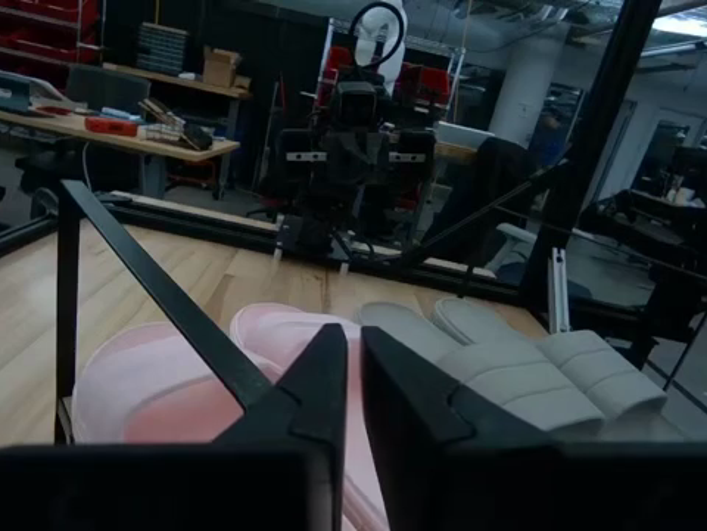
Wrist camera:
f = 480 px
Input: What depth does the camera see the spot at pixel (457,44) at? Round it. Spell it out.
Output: four hundred seventy-nine centimetres
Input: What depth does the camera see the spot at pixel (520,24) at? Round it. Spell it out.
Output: four hundred seventy-five centimetres
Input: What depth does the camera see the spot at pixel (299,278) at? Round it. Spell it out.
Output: seventy centimetres
